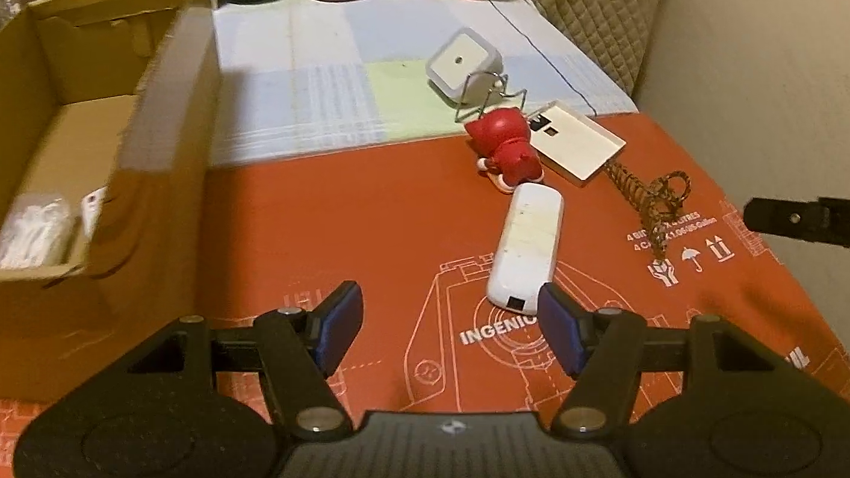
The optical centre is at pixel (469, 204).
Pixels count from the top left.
Please provide the camera-relative position of the white remote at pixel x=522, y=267 as an (x, y, z) triple in centimetres, using the convention x right, y up, z backward. Answer: (4.4, -5.4, -28.0)
Where would the red figurine be in the camera's coordinate system (x right, y up, z backward)? Give x, y, z in centimetres. Answer: (3.9, 3.7, -35.3)
